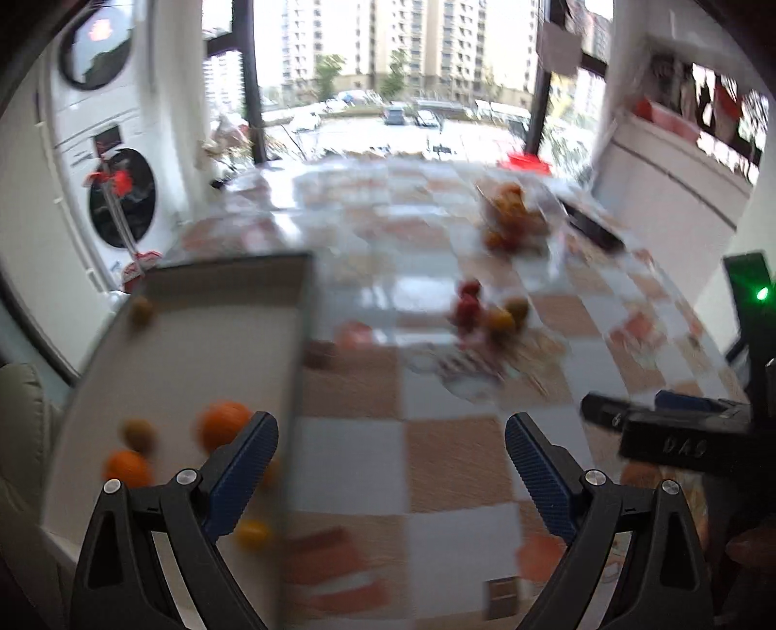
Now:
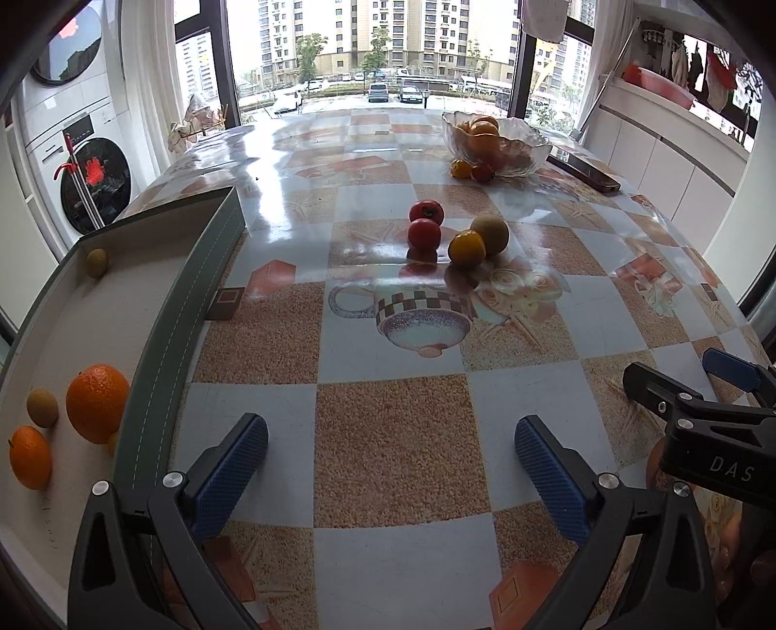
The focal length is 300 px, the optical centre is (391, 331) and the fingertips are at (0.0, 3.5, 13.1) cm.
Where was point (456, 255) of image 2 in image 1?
[493, 329]
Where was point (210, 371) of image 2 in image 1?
[317, 408]
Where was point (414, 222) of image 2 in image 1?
[462, 300]
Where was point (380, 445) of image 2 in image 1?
[445, 459]
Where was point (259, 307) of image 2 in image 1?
[346, 358]
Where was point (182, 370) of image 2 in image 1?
[295, 407]
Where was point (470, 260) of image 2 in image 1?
[502, 331]
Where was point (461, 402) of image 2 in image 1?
[495, 432]
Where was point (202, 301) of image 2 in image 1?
[302, 351]
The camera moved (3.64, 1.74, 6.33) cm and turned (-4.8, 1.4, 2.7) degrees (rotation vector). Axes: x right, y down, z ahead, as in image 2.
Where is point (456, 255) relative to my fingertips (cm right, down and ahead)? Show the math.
Match in image 1: (493, 329)
Lens distortion: small
With the camera's turn undone = (493, 329) rotated by (4.8, -1.4, -2.7) degrees = (485, 299)
Parallax in y = 299 − 255 = 44 px
Pixels from centre = 299 − 331 = -32 px
Depth = (focal length × move down − pixels from centre × move ahead) ÷ parallax = (300 × 1.74 − (-32) × 6.33) ÷ 44 = (522 − (-202.56)) ÷ 44 = 724.56 ÷ 44 = 16.5 cm
Right of the camera ≈ 3.7 cm
Down from the camera ≈ -4.3 cm
From the fingertips = (right, down, depth) − fingertips = (3.7, -4.3, 16.5) − (0.0, 3.5, 13.1) = (3.7, -7.8, 3.4) cm
If I closed now, would that point be between the fingertips? no
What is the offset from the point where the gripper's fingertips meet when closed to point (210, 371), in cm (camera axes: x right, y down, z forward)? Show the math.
Match in image 1: (317, 408)
Lens distortion: too large to triangulate
Estimated depth ≈ 12.8 cm
Right of the camera ≈ -8.9 cm
Down from the camera ≈ 2.0 cm
From the fingertips = (right, down, depth) − fingertips = (-8.9, 2.0, 12.8) − (0.0, 3.5, 13.1) = (-8.9, -1.5, -0.3) cm
If I closed now, would that point be between the fingertips? no
